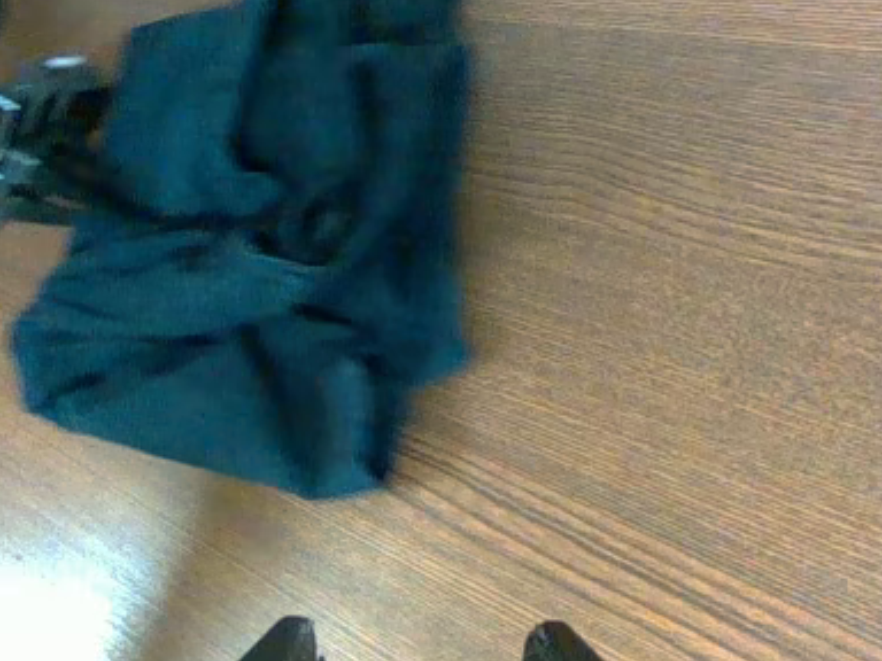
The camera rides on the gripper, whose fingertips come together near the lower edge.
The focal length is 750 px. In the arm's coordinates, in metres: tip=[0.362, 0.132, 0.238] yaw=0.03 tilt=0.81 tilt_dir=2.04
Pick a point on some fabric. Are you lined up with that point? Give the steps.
Fabric: pixel (233, 331)
Spot straight below the gripper: (660, 622)
Offset right in the picture ≈ -0.217 m
Offset up in the picture ≈ 0.155 m
Picture right, in the arm's axes = (cos(yaw), sin(yaw)) = (cos(0.03), sin(0.03)) = (1.000, 0.030)
Picture up, in the arm's axes = (-sin(yaw), cos(yaw)) = (-0.030, 1.000)
Move = offset right × picture right + offset up × picture up = -0.217 × (1.000, 0.030) + 0.155 × (-0.030, 1.000) = (-0.222, 0.148) m
Goal = tip + move = (0.362, 0.132) + (-0.222, 0.148) = (0.140, 0.280) m
Length of the move = √((-0.222)² + 0.148²) = 0.267 m
Lined up (within 0.02 m)? 0.267 ≥ 0.02, so no
